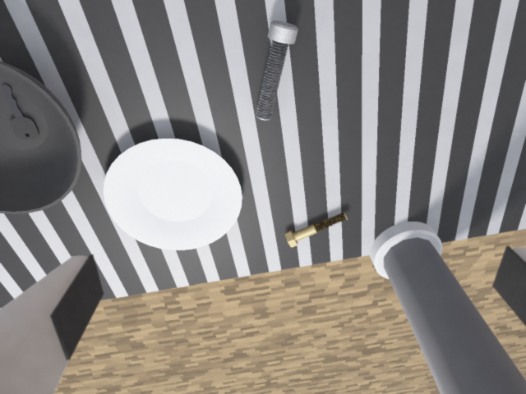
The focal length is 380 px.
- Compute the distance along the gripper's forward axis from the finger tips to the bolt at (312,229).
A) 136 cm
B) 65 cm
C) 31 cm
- C)
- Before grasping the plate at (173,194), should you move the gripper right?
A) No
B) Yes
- A)
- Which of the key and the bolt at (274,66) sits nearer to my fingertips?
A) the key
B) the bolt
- B)
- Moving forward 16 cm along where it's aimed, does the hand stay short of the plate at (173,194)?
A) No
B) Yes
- B)
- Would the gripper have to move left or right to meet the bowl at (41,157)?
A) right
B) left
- B)
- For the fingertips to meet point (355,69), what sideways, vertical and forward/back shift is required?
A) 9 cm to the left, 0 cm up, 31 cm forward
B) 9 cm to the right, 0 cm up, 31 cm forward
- B)
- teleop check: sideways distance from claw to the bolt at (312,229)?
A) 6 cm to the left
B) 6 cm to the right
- B)
